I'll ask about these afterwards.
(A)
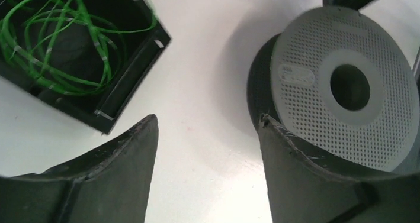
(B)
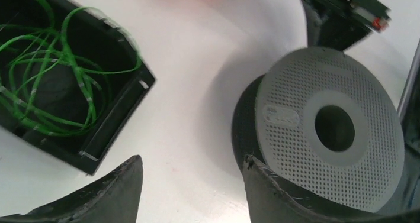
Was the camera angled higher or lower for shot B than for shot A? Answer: Higher
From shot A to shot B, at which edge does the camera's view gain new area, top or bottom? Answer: Top
